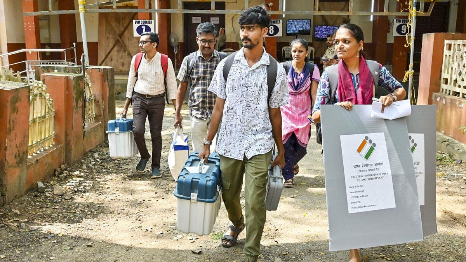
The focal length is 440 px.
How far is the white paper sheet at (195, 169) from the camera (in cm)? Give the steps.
Opposite edges: (185, 168), (209, 166)
Actual size ≈ 18.3 cm
Size in the image = sqrt((209 - 185)^2 + (168 - 166)^2) = 24 px
Depth = focal length * actual size / size in the image = 440 * 18.3 / 24 = 335.5 cm
